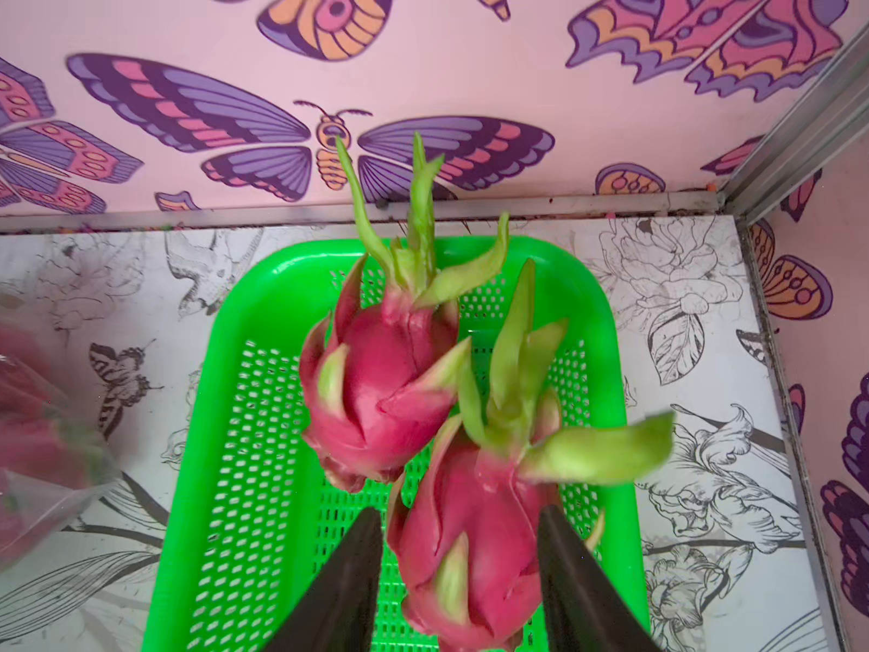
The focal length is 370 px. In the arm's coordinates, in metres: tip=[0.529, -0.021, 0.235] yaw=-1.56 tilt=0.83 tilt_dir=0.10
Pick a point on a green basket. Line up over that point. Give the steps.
Green basket: pixel (259, 524)
Going straight down, the gripper lands at: (484, 490)
Error right in the image ≈ -0.157 m
Error up in the image ≈ -0.020 m
Image right, in the arm's axes = (cos(yaw), sin(yaw)) = (cos(-1.56), sin(-1.56)) = (0.011, -1.000)
Image up, in the arm's axes = (-sin(yaw), cos(yaw)) = (1.000, 0.011)
Move = error right * image right + error up * image up = -0.157 * (0.011, -1.000) + (-0.020) * (1.000, 0.011) = (-0.022, 0.157) m
New position = tip + move = (0.529, -0.021) + (-0.022, 0.157) = (0.507, 0.136) m
Distance to move = sqrt((-0.022)^2 + 0.157^2) = 0.159 m
Lined up before the move (within 0.02 m)? 0.159 >= 0.02, so no
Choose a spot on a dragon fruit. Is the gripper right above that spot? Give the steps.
Dragon fruit: pixel (462, 539)
Going straight down, the gripper lands at: (484, 490)
Error right in the image ≈ -0.005 m
Error up in the image ≈ -0.012 m
Image right, in the arm's axes = (cos(yaw), sin(yaw)) = (cos(-1.56), sin(-1.56)) = (0.011, -1.000)
Image up, in the arm's axes = (-sin(yaw), cos(yaw)) = (1.000, 0.011)
Move = error right * image right + error up * image up = -0.005 * (0.011, -1.000) + (-0.012) * (1.000, 0.011) = (-0.012, 0.005) m
New position = tip + move = (0.529, -0.021) + (-0.012, 0.005) = (0.517, -0.016) m
Distance to move = sqrt((-0.012)^2 + 0.005^2) = 0.013 m
Lined up (within 0.02 m)? 0.013 < 0.02, so yes
